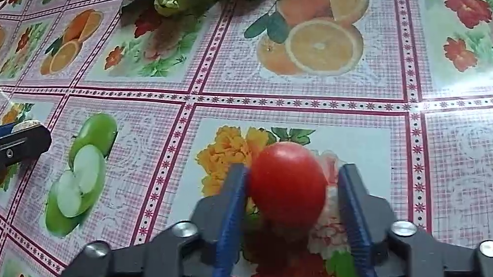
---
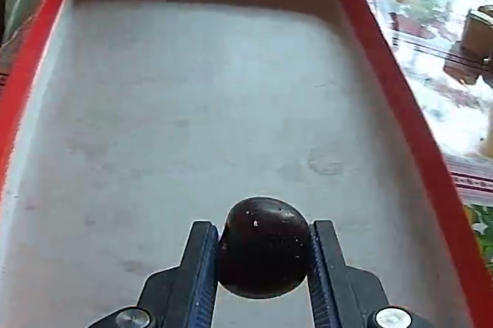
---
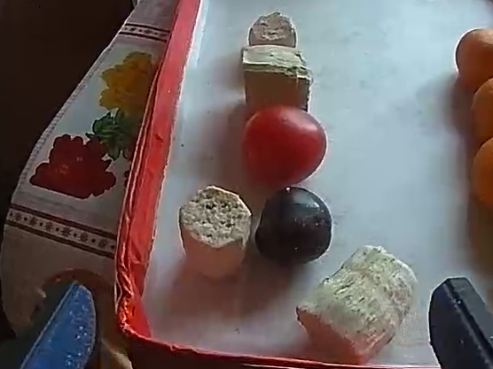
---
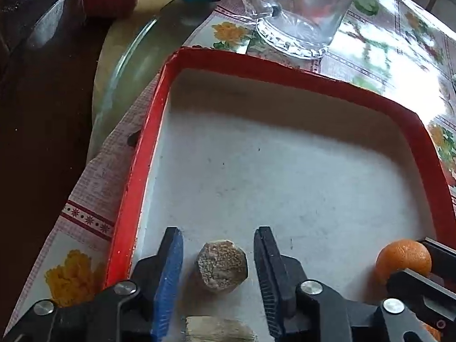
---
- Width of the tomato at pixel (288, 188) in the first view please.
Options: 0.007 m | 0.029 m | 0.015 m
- 0.029 m
